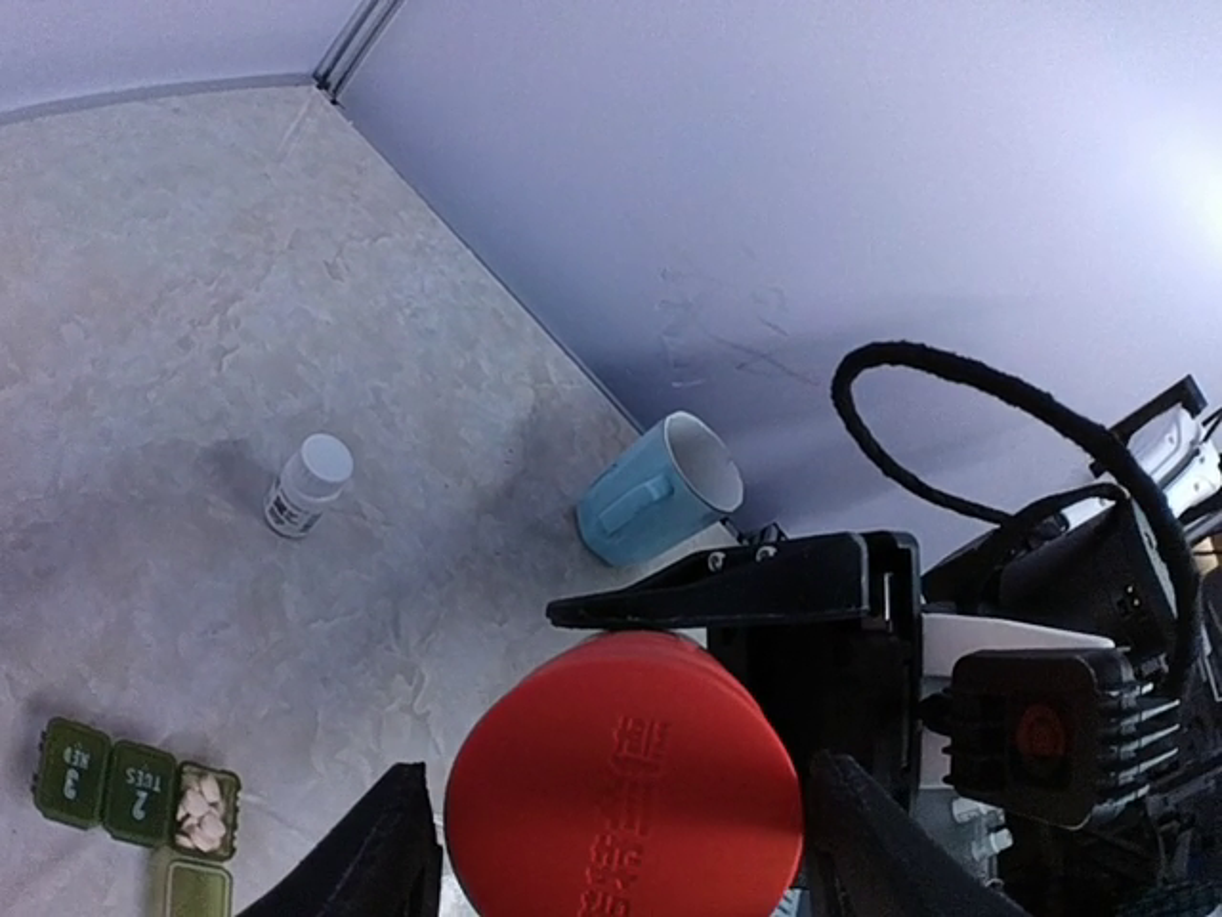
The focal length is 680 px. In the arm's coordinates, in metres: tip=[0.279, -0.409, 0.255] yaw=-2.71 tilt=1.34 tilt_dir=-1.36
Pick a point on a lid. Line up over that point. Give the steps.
Lid: pixel (625, 784)
Where the gripper would land: (621, 793)
Gap right in the image ~ -0.008 m
Gap up in the image ~ -0.003 m
Image right, in the arm's axes = (cos(yaw), sin(yaw)) = (cos(-2.71), sin(-2.71)) = (-0.908, -0.418)
Image up, in the arm's axes = (-sin(yaw), cos(yaw)) = (0.418, -0.908)
Move = gap right * image right + gap up * image up = -0.008 * (-0.908, -0.418) + (-0.003) * (0.418, -0.908) = (0.006, 0.006) m
Target = tip + move = (0.279, -0.409) + (0.006, 0.006) = (0.285, -0.403) m
Distance to move = sqrt(0.006**2 + 0.006**2) = 0.008 m
Lined up before moving (within 0.02 m)? 0.008 < 0.02, so yes
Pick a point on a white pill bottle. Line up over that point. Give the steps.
White pill bottle: pixel (316, 476)
Where the gripper would land: (621, 793)
Gap right in the image ~ -0.029 m
Gap up in the image ~ 0.185 m
Image right, in the arm's axes = (cos(yaw), sin(yaw)) = (cos(-2.71), sin(-2.71)) = (-0.908, -0.418)
Image up, in the arm's axes = (-sin(yaw), cos(yaw)) = (0.418, -0.908)
Move = gap right * image right + gap up * image up = -0.029 * (-0.908, -0.418) + 0.185 * (0.418, -0.908) = (0.104, -0.156) m
Target = tip + move = (0.279, -0.409) + (0.104, -0.156) = (0.383, -0.565) m
Distance to move = sqrt(0.104**2 + (-0.156)**2) = 0.187 m
Lined up before moving (within 0.02 m)? 0.187 >= 0.02, so no
